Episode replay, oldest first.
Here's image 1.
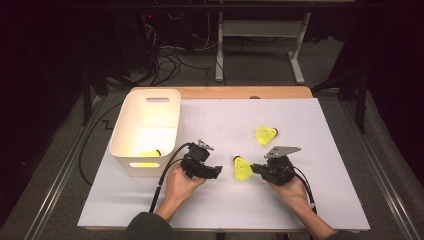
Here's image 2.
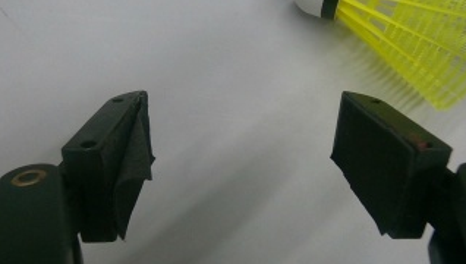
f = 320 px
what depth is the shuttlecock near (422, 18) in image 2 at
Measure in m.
approx. 0.123 m
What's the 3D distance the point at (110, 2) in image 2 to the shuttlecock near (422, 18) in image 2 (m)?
approx. 0.128 m
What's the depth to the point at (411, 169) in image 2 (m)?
approx. 0.076 m
